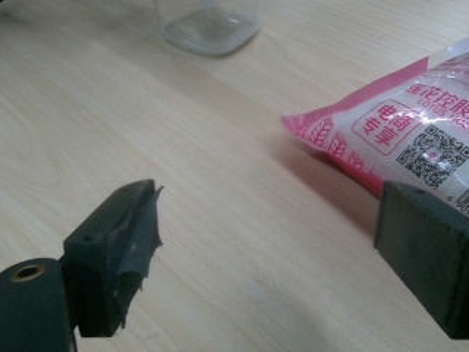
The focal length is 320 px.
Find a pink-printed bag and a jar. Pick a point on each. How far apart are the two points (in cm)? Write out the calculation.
Pink-printed bag: pixel (441, 131), depth: about 12.5 cm
Jar: pixel (208, 27), depth: about 27.2 cm
Difference across the image: about 15.2 cm
Depth difference = 27.2 - 12.5 = 14.7 cm
Total distance = sqrt(difference across the image^2 + depth difference^2) = sqrt(15.2^2 + 14.7^2) = 21.1 cm
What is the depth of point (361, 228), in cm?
16.5
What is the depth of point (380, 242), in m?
0.096
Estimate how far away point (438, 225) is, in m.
0.072
